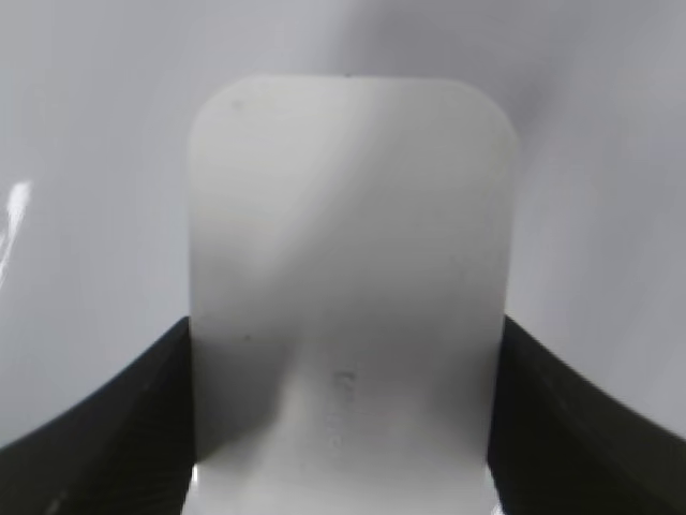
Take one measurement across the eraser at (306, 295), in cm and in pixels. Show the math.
Actual size: about 6.0 cm
Edge pixels: (191, 294), (504, 297)
Apparent size = sqrt((504 - 191)^2 + (297 - 294)^2) = 313 px
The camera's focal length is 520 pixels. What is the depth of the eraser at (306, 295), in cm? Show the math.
Depth = focal length * actual size / apparent size = 520 * 6.0 / 313 = 10.0 cm
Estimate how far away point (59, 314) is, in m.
0.251
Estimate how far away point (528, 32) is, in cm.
21.7
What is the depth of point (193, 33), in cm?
22.6
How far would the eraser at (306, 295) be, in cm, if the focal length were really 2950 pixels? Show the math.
Depth = focal length * actual size / apparent size = 2950 * 6.0 / 313 = 56.5 cm
